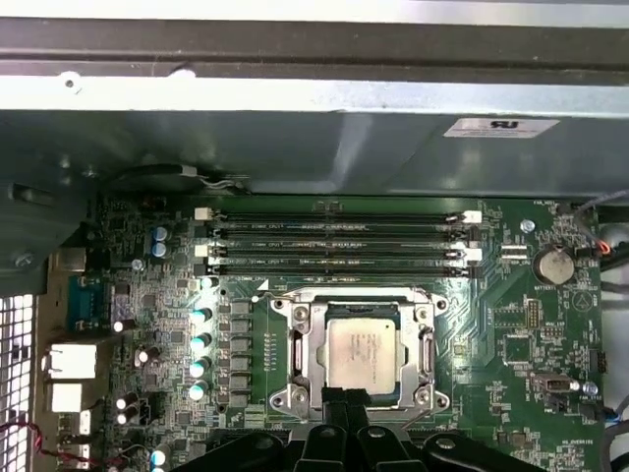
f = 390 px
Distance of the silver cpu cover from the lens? about 216 millimeters
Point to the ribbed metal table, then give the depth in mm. I don't see any ribbed metal table in this image.
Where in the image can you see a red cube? I'd need a view that shows the red cube, and this one doesn't.
